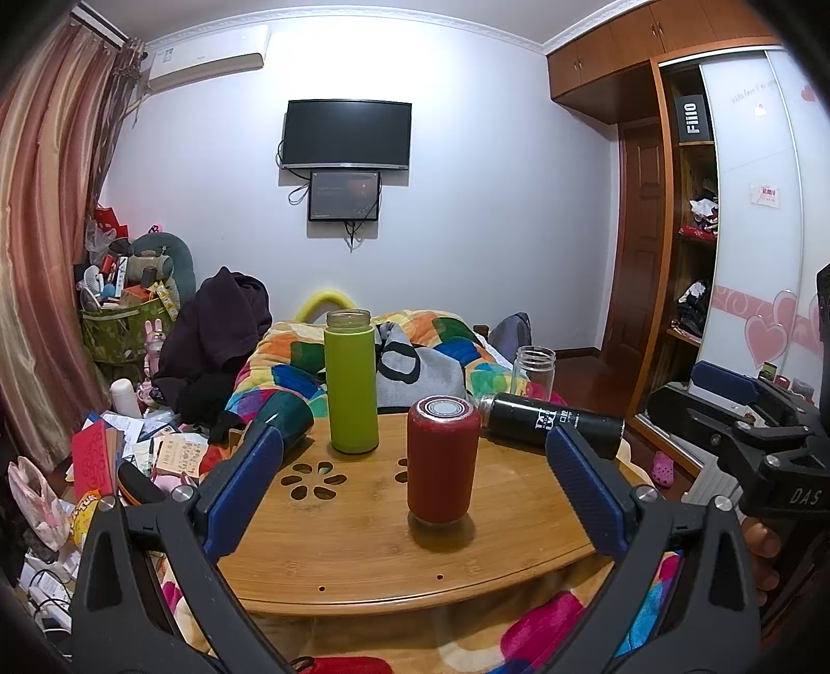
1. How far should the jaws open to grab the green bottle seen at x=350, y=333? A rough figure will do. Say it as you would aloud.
Sixty millimetres
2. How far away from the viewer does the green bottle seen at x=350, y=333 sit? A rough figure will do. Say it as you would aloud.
Three hundred sixty-five millimetres
